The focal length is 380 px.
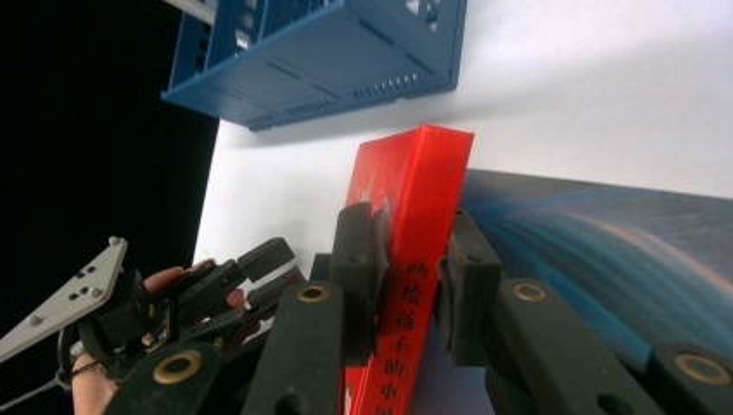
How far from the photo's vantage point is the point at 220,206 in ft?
1.401

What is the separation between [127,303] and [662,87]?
0.966 feet

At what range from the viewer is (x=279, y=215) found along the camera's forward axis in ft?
1.128

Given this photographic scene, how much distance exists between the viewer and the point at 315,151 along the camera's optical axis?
1.049 feet

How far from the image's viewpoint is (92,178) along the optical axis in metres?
0.970

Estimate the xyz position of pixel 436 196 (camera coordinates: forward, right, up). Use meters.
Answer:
(0.082, 0.015, 0.003)

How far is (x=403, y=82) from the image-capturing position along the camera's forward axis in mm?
232

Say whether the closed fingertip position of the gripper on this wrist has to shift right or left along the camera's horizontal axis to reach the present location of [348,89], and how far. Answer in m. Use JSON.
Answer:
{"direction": "left", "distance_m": 0.020}

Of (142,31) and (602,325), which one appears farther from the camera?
(142,31)

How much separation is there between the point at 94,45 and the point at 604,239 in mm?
1227

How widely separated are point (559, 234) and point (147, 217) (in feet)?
3.825

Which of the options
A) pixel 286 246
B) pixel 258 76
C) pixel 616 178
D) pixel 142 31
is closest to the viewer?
pixel 616 178

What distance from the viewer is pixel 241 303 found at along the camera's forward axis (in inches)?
11.51

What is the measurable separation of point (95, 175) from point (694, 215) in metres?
1.184

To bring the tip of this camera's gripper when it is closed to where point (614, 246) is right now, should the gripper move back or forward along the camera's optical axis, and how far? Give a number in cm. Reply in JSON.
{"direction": "forward", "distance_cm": 1.9}

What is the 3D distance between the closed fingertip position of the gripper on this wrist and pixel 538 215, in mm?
72

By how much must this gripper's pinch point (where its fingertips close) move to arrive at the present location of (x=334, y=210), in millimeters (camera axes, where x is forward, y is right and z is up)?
(180, -33, 8)

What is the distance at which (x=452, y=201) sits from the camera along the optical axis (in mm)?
82

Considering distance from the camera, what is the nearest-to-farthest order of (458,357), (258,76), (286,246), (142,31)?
(458,357) < (258,76) < (286,246) < (142,31)

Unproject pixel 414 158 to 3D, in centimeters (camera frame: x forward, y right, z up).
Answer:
(7.9, 1.0, 1.1)

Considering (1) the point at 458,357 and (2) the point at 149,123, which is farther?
(2) the point at 149,123

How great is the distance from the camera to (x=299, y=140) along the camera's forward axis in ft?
1.110

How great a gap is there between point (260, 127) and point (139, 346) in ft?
0.747

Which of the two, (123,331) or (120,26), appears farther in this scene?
(120,26)

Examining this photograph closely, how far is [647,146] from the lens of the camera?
0.519ft

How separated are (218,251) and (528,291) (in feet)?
1.293

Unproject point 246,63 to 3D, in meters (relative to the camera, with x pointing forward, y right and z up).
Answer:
(0.235, -0.075, 0.092)
